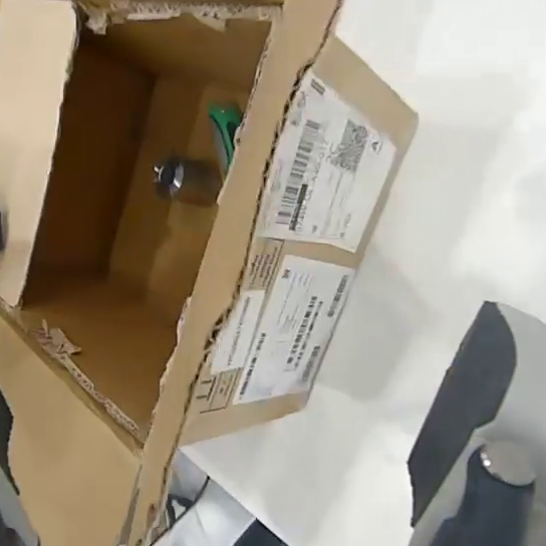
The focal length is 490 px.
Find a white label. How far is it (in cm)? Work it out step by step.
Pixel: (329, 171)
Edge pixels: (305, 239), (351, 107)
Span in the image = √((351 - 305)² + (239 - 107)²) = 140 px
Physical span ≈ 7.9 cm
Depth = focal length × physical span / span in the image = 490 × 7.9 / 140 = 27.6 cm
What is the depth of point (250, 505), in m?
0.420
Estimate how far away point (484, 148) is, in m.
0.303
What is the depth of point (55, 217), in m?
0.480
